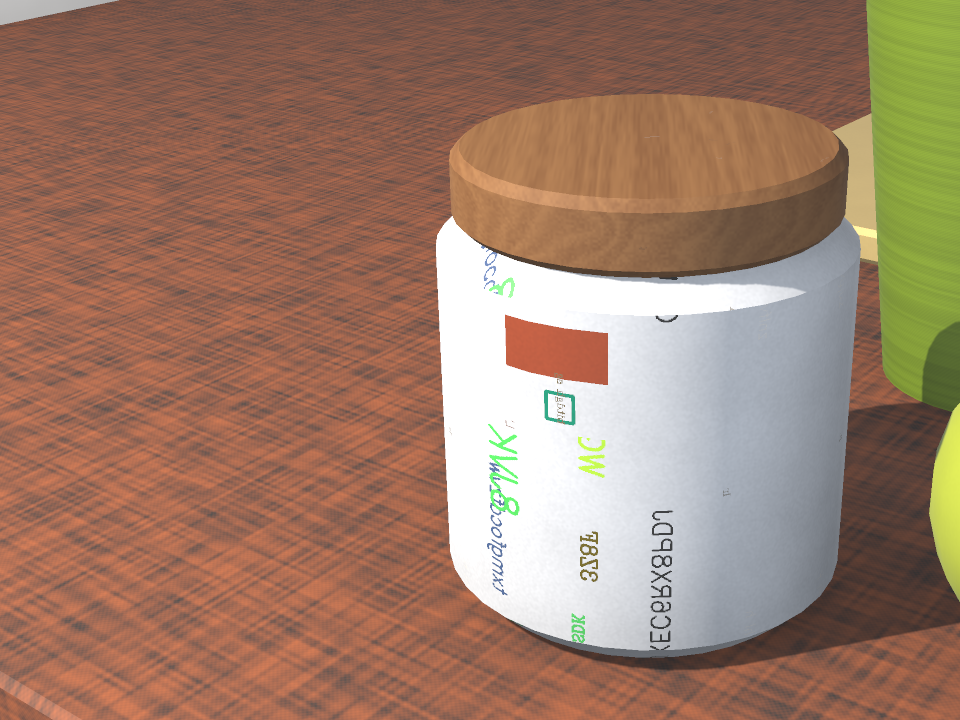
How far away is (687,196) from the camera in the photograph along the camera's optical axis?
0.264m

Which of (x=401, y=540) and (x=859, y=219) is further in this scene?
(x=859, y=219)

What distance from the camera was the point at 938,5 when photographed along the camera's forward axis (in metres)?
0.354

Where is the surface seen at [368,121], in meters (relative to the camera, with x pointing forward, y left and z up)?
(0.694, 0.052, 0.111)

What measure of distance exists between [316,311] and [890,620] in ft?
0.751

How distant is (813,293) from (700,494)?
4.3 centimetres

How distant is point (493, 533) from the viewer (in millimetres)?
303

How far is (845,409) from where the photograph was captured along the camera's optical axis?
0.303m

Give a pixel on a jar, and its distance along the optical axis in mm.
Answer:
(647, 367), 271 mm

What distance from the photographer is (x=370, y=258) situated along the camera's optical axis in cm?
52.5

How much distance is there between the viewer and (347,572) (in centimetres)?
33.7

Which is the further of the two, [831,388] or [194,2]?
[194,2]

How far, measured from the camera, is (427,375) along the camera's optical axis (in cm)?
43.3

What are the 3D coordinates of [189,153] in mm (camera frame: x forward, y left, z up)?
(655, 127, 90)

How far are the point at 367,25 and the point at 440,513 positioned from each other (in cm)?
58.9

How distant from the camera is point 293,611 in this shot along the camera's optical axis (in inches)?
12.74

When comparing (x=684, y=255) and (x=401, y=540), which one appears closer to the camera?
(x=684, y=255)
